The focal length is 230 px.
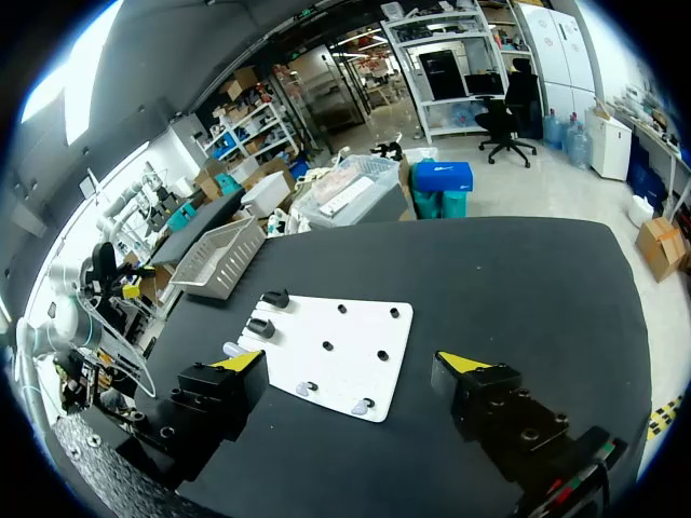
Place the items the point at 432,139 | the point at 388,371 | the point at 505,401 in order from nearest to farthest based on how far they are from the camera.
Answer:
the point at 505,401 → the point at 388,371 → the point at 432,139

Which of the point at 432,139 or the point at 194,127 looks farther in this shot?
the point at 194,127

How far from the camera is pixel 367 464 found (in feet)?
0.605

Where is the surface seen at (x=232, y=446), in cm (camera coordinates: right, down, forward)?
(-18.5, 27.7, 24.3)

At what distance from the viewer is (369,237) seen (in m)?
0.438

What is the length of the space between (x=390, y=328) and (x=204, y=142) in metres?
5.406

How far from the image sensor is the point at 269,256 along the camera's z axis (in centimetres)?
55.3

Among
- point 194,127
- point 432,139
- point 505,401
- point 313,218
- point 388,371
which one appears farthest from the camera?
point 194,127

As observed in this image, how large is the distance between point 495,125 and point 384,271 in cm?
237.9

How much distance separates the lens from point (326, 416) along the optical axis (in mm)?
243

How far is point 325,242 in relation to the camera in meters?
0.488

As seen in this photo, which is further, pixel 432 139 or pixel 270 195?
pixel 432 139

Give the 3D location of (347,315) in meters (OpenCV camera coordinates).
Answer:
(-0.005, 0.065, 0.326)

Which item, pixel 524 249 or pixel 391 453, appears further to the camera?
pixel 524 249

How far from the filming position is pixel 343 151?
129.0 centimetres

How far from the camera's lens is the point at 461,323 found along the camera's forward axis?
25.6 centimetres

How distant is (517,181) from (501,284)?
72.96 inches

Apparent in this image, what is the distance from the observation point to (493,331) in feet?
0.751

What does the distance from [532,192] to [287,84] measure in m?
3.447

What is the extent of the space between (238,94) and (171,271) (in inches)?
115.39

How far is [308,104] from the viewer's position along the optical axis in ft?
9.826

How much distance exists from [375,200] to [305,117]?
127.64 inches

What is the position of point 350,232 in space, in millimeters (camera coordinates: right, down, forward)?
(0, -82, 478)
